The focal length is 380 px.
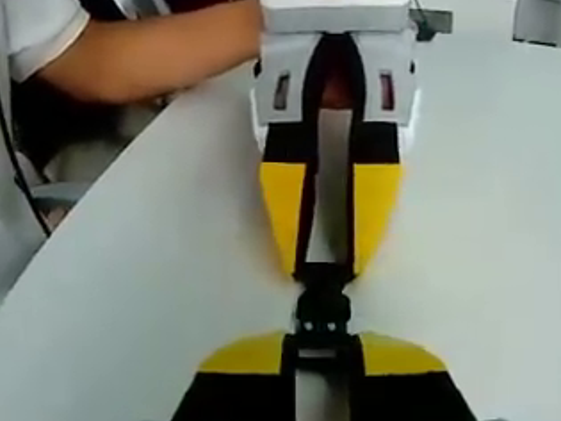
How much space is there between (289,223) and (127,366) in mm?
94

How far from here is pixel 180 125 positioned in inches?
12.50

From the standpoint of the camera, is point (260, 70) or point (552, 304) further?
point (260, 70)

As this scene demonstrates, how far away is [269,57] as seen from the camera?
0.630 ft

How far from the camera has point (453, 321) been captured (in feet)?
0.453

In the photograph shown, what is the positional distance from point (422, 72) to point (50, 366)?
17.25 inches

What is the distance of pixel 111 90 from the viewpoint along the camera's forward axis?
1.144ft

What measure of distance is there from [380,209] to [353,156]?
0.027 meters

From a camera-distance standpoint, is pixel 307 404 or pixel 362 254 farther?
pixel 362 254

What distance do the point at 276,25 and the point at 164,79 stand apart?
0.642 ft

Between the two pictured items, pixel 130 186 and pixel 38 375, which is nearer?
pixel 38 375

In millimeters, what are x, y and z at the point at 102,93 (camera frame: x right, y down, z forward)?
(-190, -117, 352)

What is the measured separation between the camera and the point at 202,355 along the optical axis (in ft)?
0.458

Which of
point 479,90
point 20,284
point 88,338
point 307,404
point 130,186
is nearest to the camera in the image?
point 307,404

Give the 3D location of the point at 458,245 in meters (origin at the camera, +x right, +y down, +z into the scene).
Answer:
(0.087, 0.019, 0.172)

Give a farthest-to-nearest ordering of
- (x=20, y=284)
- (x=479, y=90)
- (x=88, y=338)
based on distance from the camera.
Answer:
(x=479, y=90) > (x=20, y=284) > (x=88, y=338)

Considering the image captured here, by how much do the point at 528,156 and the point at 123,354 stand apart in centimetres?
28.1

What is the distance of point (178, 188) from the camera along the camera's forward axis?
0.237 metres

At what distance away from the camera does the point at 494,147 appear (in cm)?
24.5

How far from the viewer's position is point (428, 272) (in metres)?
0.161

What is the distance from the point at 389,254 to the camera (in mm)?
174

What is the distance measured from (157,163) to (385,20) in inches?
7.29

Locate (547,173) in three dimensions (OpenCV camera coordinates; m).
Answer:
(0.181, -0.022, 0.210)
